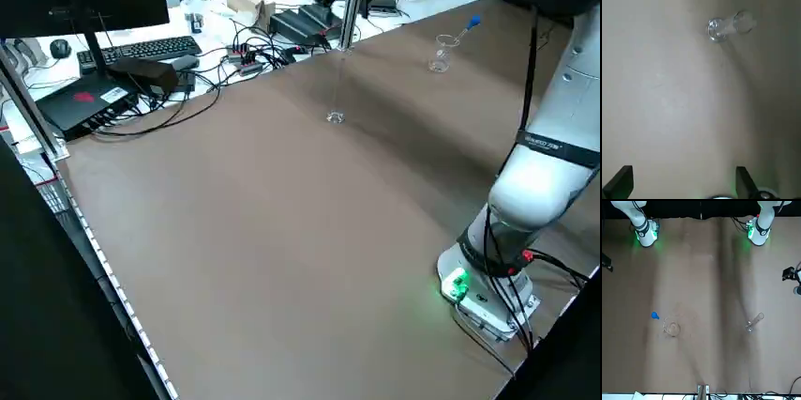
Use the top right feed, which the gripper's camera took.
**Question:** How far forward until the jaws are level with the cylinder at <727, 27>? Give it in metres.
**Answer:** 0.340

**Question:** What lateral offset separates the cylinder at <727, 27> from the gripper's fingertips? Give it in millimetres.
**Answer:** right 87

